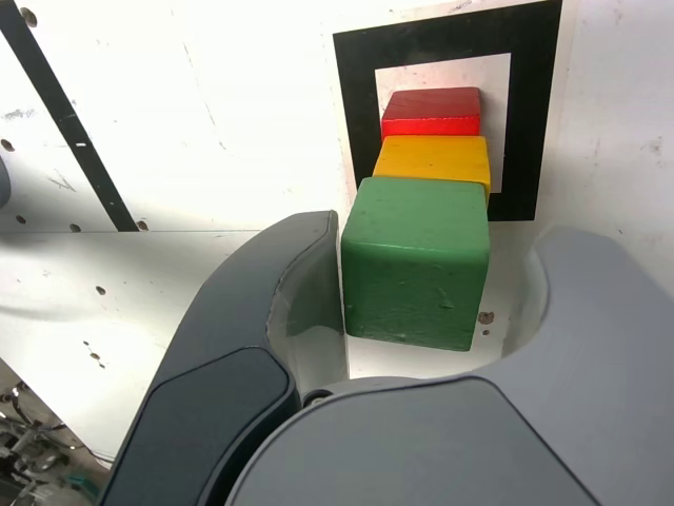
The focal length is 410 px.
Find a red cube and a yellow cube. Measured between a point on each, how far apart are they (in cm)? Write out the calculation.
Red cube: pixel (432, 111), depth ≈ 17.4 cm
Yellow cube: pixel (432, 160), depth ≈ 15.0 cm
Gap across the image ≈ 2.7 cm
Depth gap = 17.4 - 15.0 = 2.4 cm
Distance = √(gap across the image² + depth gap²) = √(2.7² + 2.4²) = 3.6 cm
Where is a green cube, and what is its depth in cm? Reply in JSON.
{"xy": [415, 264], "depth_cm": 10.6}
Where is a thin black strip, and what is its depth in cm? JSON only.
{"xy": [62, 117], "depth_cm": 25.8}
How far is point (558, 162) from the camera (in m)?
0.206
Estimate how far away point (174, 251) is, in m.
0.309
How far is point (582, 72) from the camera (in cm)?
18.0
